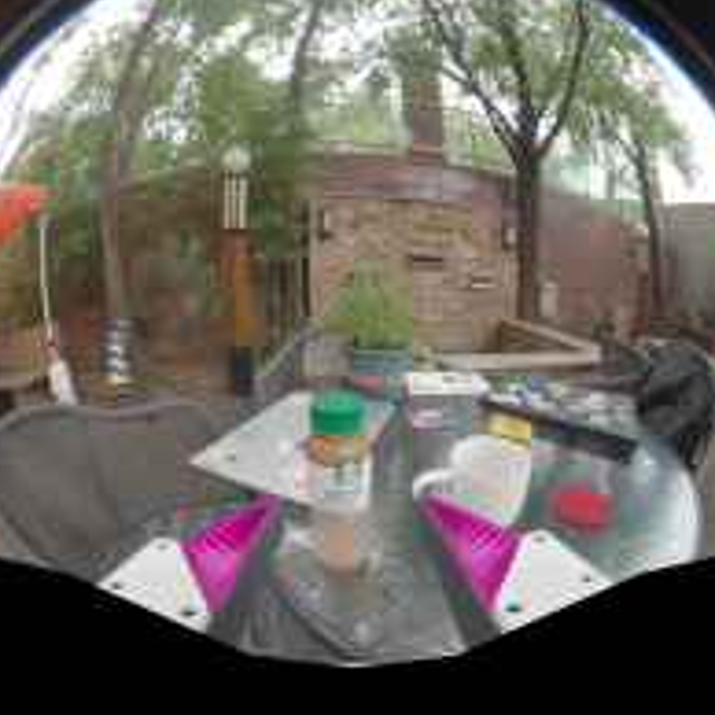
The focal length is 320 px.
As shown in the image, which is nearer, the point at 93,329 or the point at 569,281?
the point at 93,329

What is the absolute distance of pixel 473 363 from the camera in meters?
1.980

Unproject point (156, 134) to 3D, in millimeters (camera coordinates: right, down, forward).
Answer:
(-2009, -2305, 2124)

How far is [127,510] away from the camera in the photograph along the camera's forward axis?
57.3cm

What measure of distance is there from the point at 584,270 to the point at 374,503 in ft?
16.610

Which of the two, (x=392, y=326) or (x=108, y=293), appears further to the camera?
(x=108, y=293)

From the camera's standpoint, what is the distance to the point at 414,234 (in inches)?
134.11

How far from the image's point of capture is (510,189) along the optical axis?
11.207 ft

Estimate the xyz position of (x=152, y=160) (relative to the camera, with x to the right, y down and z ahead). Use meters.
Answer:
(-2.010, -2.000, 2.224)

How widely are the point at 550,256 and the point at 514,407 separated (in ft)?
13.749

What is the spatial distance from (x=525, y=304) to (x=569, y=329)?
107.5 centimetres

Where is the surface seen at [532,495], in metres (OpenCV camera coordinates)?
(0.231, 0.178, 0.349)

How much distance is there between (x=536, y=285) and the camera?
3.646 metres

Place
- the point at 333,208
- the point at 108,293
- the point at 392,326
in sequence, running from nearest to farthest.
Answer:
the point at 392,326, the point at 108,293, the point at 333,208

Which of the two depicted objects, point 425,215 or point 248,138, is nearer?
point 248,138

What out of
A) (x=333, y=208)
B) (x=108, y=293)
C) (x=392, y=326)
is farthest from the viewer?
(x=333, y=208)

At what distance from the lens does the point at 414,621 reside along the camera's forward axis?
198mm

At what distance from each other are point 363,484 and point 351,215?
11.265 ft

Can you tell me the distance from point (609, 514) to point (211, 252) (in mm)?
3212

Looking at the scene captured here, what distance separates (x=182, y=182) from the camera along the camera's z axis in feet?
7.844

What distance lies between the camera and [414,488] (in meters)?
0.299

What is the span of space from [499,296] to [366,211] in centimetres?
190.5

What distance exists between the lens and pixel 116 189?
2077 mm
